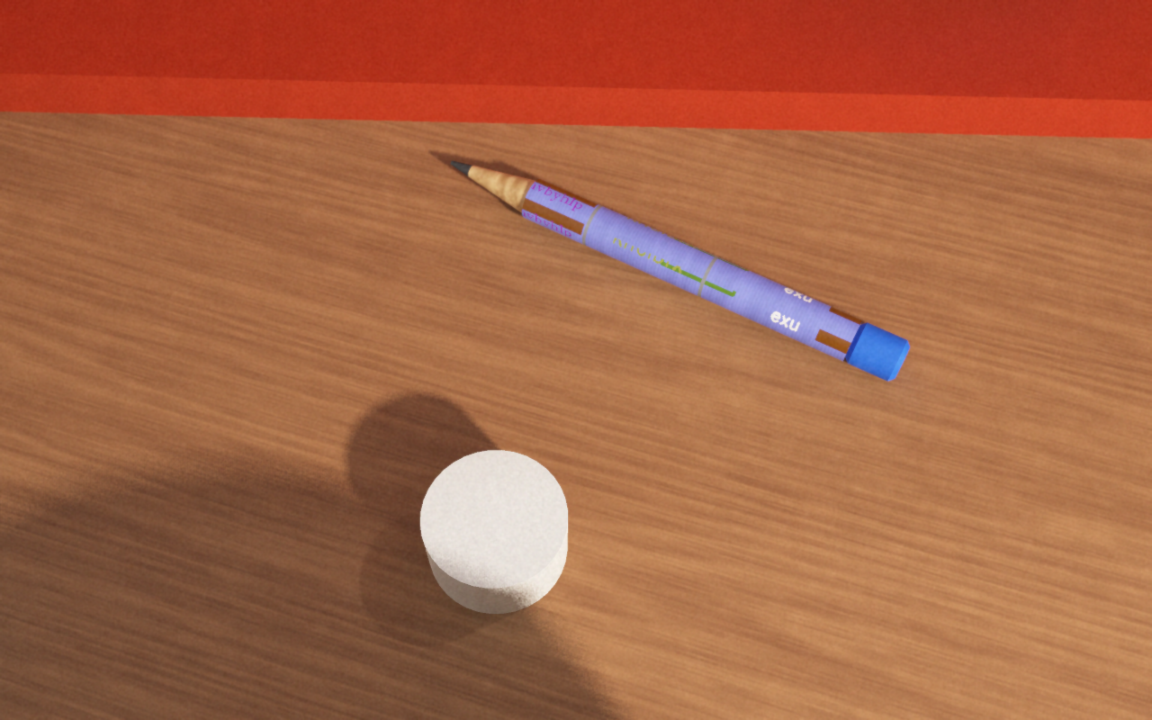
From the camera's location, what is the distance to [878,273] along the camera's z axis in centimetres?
22.7

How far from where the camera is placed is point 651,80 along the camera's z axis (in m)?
0.238

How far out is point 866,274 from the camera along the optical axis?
227mm

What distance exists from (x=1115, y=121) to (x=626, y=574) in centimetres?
15.1

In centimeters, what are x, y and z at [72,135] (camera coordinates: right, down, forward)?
(-11.2, -5.0, 24.3)

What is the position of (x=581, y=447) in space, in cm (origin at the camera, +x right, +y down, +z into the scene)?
(0.1, 1.7, 20.6)

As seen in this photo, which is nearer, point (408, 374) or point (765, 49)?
point (408, 374)

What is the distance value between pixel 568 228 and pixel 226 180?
76 mm

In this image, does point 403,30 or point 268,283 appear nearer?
point 268,283

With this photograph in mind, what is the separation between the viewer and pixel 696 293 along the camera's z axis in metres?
0.220

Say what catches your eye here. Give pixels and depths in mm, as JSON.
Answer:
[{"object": "cap", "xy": [495, 531], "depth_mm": 183}]

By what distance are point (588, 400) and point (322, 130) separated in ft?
0.295

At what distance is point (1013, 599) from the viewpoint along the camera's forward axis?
0.192 metres

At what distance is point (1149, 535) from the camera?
0.199m

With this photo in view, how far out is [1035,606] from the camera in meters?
0.192

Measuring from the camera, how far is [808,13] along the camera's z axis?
0.817ft
